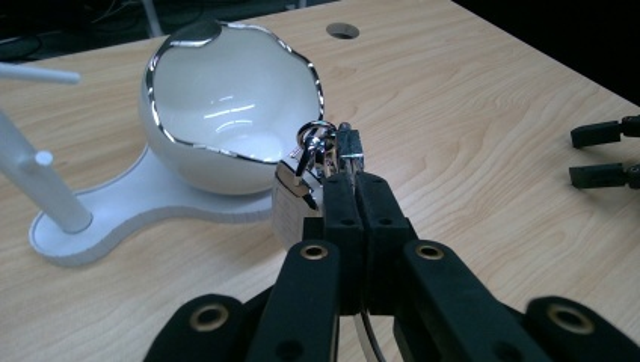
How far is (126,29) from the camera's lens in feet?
5.462

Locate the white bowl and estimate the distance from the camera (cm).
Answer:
(227, 106), 29.3 cm

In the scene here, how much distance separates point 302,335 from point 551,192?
14.00 inches

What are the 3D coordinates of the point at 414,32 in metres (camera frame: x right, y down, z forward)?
(0.144, -0.229, 0.501)

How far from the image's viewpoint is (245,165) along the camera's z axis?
0.208 meters

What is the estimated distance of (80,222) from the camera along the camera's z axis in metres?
0.234

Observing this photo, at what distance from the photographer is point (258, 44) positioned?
271mm

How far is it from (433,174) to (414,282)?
27.4 centimetres

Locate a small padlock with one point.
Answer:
[293, 205]

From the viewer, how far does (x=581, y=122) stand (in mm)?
396

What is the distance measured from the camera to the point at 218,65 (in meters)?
0.274

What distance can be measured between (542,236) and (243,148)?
277 mm

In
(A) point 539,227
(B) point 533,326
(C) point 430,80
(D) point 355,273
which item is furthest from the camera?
(C) point 430,80

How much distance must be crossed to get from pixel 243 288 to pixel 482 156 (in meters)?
0.271

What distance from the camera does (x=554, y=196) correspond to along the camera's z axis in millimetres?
317

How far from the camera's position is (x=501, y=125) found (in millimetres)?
378

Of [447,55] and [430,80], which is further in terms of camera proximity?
[447,55]

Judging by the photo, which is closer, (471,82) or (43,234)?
(43,234)

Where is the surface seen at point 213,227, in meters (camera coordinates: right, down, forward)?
(-0.086, 0.037, 0.265)
